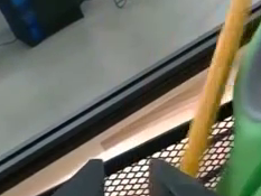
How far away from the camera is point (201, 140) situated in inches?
4.90

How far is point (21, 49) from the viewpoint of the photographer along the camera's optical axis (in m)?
2.572

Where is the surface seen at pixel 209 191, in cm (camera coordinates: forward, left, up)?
(8.2, -1.8, -2.1)

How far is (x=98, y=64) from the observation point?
2.089 meters

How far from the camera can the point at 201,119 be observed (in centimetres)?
12.5

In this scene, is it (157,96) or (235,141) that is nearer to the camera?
(235,141)

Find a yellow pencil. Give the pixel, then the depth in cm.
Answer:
[225,63], 11.8 cm

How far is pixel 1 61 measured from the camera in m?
2.519

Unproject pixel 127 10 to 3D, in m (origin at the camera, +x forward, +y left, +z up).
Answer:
(2.486, 0.029, 0.589)

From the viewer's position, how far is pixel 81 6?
277.7 centimetres

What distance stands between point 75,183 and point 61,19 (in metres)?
2.528

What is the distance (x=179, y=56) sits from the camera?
31.5 centimetres

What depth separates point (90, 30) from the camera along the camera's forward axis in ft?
7.976

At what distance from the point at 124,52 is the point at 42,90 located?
52.8 cm

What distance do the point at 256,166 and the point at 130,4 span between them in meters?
2.498

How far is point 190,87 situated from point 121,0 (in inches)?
95.20

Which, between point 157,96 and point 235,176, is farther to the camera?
point 157,96
